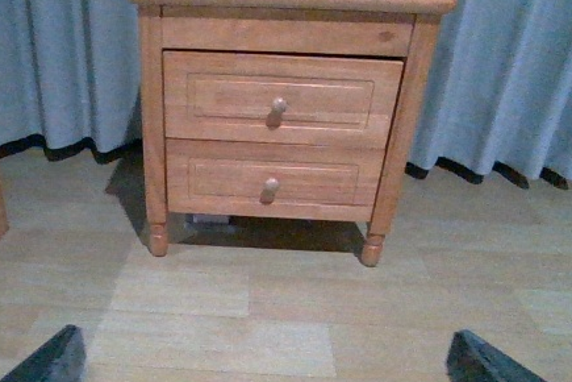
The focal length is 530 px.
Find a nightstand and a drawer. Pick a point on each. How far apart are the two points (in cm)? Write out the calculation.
Nightstand: at (286, 73), depth ≈ 82.4 cm
Drawer: at (283, 99), depth ≈ 84.3 cm
Difference across the image ≈ 3.7 cm
Depth difference = 84.3 - 82.4 = 1.9 cm
Total distance = √(difference across the image² + depth difference²) = √(3.7² + 1.9²) = 4.2 cm
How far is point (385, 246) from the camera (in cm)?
108.9
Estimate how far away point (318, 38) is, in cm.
78.4
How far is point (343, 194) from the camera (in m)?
0.905
